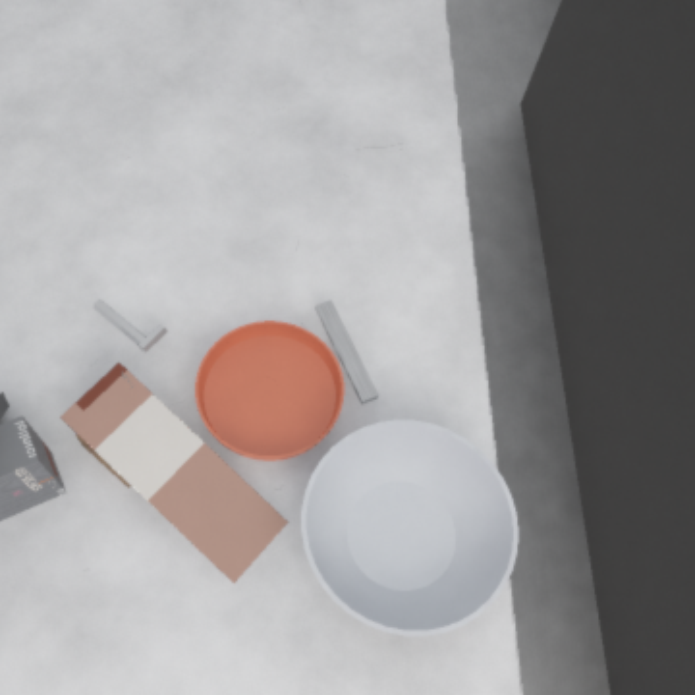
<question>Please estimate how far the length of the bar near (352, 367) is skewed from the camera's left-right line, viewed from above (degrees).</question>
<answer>65</answer>
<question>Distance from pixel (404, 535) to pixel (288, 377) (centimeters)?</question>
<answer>13</answer>
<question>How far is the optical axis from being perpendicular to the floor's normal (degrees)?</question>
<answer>64</answer>
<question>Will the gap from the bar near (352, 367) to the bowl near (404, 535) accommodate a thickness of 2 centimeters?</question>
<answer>yes</answer>
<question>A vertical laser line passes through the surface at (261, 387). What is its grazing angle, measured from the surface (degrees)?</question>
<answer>90</answer>
